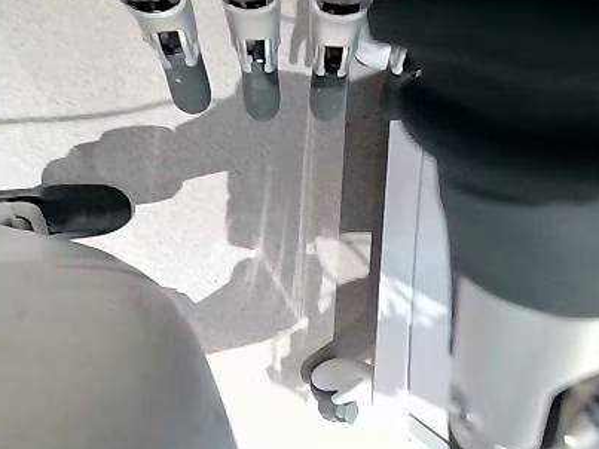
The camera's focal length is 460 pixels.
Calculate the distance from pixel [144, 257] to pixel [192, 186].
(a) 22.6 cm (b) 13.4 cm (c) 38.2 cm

b

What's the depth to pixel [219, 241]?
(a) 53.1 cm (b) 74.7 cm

b

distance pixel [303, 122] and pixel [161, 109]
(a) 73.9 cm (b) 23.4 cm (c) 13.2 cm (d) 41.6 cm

b

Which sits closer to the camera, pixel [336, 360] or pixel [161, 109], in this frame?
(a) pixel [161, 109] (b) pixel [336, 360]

a

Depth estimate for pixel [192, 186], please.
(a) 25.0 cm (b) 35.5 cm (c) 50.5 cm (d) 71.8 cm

d

